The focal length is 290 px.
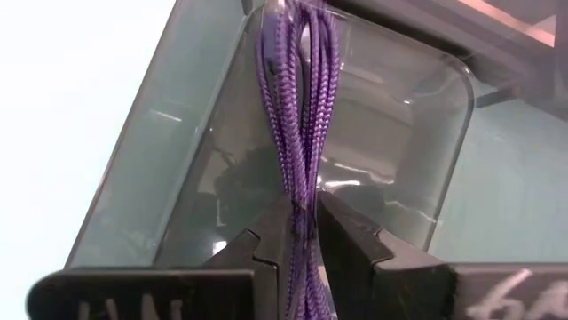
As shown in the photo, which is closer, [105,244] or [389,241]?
[389,241]

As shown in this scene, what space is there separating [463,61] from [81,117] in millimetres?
180

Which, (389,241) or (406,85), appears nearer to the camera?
(389,241)

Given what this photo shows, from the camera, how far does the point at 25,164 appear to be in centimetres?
12.2

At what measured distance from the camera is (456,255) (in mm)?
140

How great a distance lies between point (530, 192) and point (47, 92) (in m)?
0.23

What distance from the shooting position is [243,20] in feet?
0.44

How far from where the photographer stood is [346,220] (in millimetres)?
80

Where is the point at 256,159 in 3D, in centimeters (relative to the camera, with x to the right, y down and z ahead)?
(-1.2, 0.0, 13.3)

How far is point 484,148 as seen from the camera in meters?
0.14

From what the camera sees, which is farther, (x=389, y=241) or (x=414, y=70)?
(x=414, y=70)

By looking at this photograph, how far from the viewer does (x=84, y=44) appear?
0.13 m

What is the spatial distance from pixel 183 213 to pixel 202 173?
0.02 meters

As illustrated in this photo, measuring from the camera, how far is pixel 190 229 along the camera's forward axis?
0.421 ft

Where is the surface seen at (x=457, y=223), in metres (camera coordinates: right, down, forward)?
(0.087, 0.032, 0.142)

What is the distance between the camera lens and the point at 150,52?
0.13 metres

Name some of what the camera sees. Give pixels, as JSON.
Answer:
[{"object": "clear plastic bin", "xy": [426, 116]}]

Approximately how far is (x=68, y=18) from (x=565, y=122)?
0.25 metres
